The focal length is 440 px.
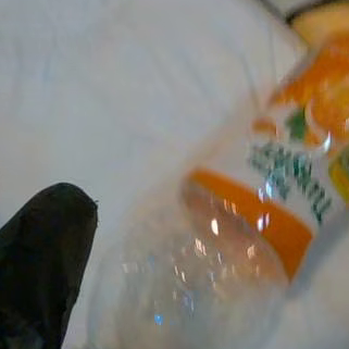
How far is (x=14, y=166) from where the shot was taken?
21.5 centimetres

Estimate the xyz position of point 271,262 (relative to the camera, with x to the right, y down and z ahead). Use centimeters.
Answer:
(3.1, 2.8, 14.3)

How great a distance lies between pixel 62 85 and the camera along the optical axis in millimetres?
238

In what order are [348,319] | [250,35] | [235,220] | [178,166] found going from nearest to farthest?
[235,220] → [348,319] → [178,166] → [250,35]

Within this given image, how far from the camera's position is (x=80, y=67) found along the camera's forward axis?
24.3cm

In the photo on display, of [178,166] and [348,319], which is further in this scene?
[178,166]

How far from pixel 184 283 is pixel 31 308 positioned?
99 mm

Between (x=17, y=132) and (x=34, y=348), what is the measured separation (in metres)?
0.17

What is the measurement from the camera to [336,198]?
0.485 feet

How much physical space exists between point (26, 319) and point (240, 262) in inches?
3.33

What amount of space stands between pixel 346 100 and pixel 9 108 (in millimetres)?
164

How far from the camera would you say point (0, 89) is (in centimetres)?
23.8

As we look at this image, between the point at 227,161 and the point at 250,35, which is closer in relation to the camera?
the point at 227,161

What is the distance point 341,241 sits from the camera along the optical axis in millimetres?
182

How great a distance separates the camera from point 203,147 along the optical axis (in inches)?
8.28

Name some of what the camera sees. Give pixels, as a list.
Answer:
- clear bottle (239,246)

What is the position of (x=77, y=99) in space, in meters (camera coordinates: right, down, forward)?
(-0.049, -0.038, 0.232)

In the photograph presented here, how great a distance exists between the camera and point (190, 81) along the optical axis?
0.23 m
